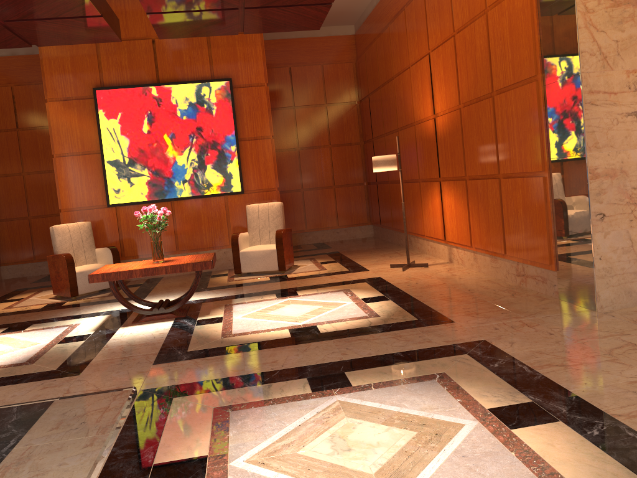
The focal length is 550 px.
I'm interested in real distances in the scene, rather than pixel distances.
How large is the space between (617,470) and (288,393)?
66.8 inches

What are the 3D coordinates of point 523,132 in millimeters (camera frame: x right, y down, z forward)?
(1813, -748, 4874)

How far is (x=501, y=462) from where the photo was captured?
7.23 feet

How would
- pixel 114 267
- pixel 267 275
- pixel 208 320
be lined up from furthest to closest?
pixel 267 275 > pixel 114 267 > pixel 208 320

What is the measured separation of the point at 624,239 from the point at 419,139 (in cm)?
374

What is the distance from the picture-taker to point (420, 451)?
235 cm

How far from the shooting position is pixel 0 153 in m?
9.92

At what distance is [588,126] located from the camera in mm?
4095

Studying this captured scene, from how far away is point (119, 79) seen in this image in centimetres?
807

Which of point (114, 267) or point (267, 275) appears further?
point (267, 275)

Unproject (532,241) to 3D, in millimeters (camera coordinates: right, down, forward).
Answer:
(1910, 222, 4927)

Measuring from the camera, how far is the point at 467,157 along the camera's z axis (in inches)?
240

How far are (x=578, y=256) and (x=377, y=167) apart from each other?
291 centimetres

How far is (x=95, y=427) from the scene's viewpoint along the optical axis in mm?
1094

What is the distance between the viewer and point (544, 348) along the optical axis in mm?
3483

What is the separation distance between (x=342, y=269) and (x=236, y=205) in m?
2.07

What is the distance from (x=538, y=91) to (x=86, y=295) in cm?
596

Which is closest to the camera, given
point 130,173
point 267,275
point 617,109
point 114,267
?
point 617,109

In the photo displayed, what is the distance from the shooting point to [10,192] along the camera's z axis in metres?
9.97

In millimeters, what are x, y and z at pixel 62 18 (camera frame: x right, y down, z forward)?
(-2862, -2219, 6163)

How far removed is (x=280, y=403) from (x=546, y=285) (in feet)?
9.53

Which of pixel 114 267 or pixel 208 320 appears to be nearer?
pixel 208 320

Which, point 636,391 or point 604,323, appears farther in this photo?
point 604,323
